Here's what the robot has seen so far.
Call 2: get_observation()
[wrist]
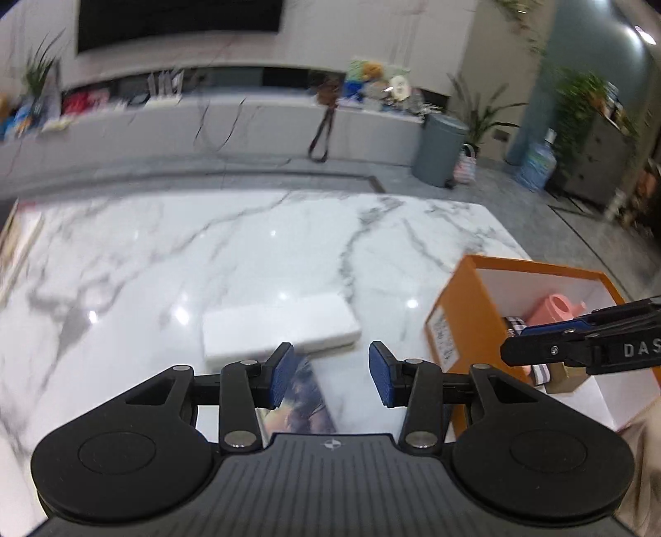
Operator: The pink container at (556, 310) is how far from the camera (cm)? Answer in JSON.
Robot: {"value_cm": 30.6}
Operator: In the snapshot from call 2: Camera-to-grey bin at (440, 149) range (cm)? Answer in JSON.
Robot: {"value_cm": 153.8}
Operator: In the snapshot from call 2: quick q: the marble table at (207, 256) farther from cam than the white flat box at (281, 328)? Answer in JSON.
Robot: {"value": true}
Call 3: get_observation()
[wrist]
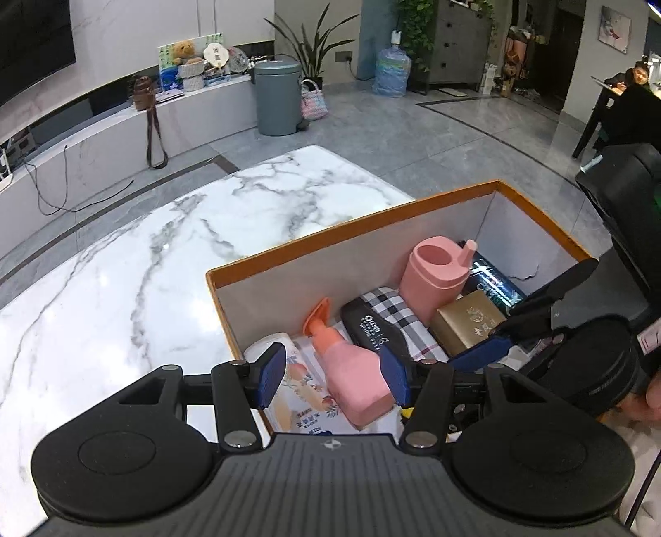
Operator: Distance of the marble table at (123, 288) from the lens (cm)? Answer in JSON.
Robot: {"value_cm": 30.9}
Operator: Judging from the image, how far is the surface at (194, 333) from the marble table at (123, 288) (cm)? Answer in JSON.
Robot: {"value_cm": 12.5}
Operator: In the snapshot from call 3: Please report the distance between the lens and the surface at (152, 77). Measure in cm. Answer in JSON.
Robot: {"value_cm": 119.8}
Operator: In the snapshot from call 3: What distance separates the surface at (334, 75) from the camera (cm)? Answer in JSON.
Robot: {"value_cm": 195.7}
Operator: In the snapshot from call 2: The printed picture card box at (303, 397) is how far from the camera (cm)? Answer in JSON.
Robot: {"value_cm": 24.7}
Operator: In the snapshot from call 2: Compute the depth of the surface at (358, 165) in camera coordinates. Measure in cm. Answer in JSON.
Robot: {"value_cm": 168.5}
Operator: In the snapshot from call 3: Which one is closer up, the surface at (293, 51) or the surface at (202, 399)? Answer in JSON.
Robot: {"value": "surface at (202, 399)"}
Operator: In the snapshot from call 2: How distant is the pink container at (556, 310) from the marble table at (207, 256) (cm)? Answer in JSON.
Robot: {"value_cm": 45.3}
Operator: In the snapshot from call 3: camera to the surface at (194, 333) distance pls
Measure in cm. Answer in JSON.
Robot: {"value_cm": 27.9}
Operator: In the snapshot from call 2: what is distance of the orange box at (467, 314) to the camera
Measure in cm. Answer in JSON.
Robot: {"value_cm": 24.5}
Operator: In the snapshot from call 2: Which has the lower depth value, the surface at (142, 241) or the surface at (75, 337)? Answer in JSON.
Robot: {"value": "surface at (75, 337)"}
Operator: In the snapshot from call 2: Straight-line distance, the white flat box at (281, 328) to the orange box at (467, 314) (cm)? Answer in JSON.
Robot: {"value_cm": 17.0}
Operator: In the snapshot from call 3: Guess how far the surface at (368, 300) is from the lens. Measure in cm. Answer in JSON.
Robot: {"value_cm": 25.7}
